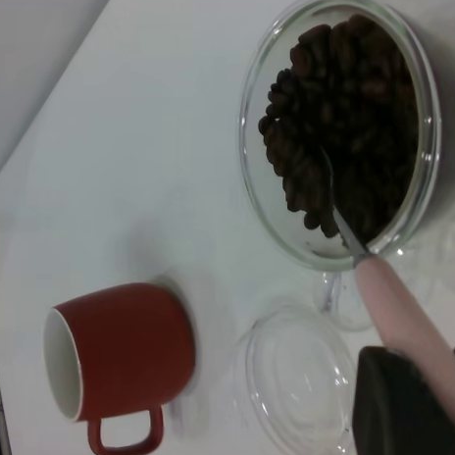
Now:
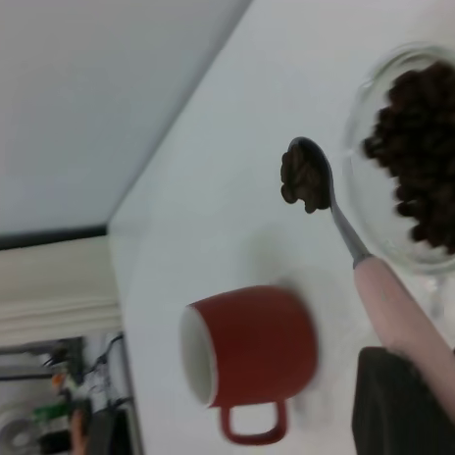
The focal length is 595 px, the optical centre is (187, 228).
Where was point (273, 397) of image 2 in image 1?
[146, 405]
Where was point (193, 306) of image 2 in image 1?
[58, 308]
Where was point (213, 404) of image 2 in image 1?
[80, 418]
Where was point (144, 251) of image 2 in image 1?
[13, 246]
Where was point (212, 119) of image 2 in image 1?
[86, 101]
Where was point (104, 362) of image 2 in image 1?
out of view
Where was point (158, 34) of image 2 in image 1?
[23, 1]
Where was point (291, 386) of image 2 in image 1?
[167, 392]
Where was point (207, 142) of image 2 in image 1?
[81, 127]
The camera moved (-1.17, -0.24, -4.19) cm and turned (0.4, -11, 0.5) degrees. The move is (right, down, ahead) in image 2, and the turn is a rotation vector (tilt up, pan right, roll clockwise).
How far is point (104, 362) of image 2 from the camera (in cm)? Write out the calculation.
Match in image 1: out of view, so can't triangulate
Depth: about 156.0 cm
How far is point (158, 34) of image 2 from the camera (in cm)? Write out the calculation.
Match in image 1: (23, 1)
Lens distortion: small
Without the rotation = (23, 1) rotated by (-0.4, 11, -0.5) degrees = (140, 14)
Shift in y = 14 - 34 = -20 px
Pixels from centre = 14 - 228 = -214 px
Depth = (focal length * move down - pixels from centre * move ahead) / shift = (595 * (-0.24) - (-214) * (-4.19)) / (-20) = (-142.8 - 896.66) / (-20) = -1039.46 / (-20) = 52.0 cm
